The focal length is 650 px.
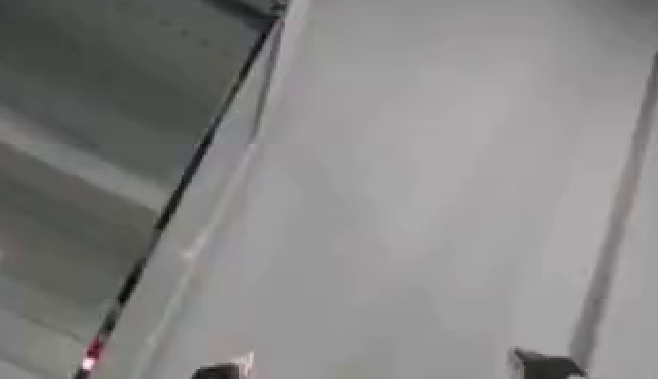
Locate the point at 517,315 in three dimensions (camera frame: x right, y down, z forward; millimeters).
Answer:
(527, 351, 1745)

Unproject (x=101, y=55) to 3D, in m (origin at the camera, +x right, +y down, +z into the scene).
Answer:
(-0.519, -0.305, 1.537)

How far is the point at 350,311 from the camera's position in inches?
64.55

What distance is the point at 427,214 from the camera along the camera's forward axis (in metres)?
1.779

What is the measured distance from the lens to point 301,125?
177.3 centimetres

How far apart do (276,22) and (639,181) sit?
54.33 inches

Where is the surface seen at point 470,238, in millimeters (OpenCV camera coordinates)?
(401, 137, 1785)

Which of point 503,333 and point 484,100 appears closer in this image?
point 503,333

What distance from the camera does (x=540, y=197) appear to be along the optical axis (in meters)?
1.867

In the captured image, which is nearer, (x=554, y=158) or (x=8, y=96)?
(x=8, y=96)

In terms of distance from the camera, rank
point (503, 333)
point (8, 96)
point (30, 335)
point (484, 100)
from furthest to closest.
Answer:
point (484, 100) → point (503, 333) → point (8, 96) → point (30, 335)

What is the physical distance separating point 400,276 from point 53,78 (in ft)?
3.182

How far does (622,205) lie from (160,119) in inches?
53.32

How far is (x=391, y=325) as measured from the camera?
1656 mm

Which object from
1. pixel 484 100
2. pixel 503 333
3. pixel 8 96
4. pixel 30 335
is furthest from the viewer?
pixel 484 100

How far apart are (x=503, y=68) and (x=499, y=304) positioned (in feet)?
2.371

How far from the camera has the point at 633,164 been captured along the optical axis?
195.1 cm

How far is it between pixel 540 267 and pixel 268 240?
0.781 m

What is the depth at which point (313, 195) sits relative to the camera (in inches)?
67.51

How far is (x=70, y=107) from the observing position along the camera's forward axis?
1.519 meters

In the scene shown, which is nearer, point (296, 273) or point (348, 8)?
point (296, 273)

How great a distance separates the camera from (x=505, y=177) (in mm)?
1864

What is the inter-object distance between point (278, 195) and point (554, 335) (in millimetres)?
861
